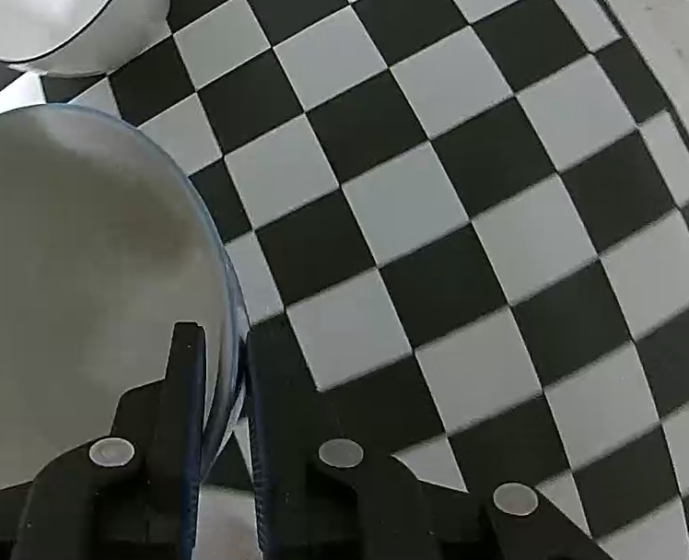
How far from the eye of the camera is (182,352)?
10.4 centimetres

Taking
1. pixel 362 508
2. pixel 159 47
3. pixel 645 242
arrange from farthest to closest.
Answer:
pixel 159 47 > pixel 645 242 > pixel 362 508

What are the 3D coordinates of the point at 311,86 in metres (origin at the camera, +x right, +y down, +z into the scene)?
(-0.014, -0.090, 0.254)

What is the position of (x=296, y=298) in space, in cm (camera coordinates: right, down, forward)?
(-2.1, 0.8, 25.2)

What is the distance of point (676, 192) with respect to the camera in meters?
0.221

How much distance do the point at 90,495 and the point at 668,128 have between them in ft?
0.841

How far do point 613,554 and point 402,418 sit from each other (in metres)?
0.125

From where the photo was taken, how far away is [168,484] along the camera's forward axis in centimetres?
7.6

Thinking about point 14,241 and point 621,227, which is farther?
point 621,227

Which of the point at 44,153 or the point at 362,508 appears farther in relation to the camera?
the point at 44,153

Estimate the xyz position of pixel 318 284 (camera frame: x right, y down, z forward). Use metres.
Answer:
(-0.011, 0.002, 0.250)

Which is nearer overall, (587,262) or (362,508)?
(362,508)

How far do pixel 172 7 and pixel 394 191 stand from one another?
15.6 centimetres

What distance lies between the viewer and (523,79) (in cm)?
23.6

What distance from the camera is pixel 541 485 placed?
0.228 meters

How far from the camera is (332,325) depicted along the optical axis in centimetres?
24.8

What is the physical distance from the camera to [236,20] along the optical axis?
262 mm

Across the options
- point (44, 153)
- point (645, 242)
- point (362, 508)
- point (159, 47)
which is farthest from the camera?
point (159, 47)

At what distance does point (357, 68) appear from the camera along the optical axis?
0.250m

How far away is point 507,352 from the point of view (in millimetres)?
235

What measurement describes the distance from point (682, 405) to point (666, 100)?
0.133 m

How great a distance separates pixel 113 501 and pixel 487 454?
19.2cm

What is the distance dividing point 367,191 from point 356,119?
0.110 feet
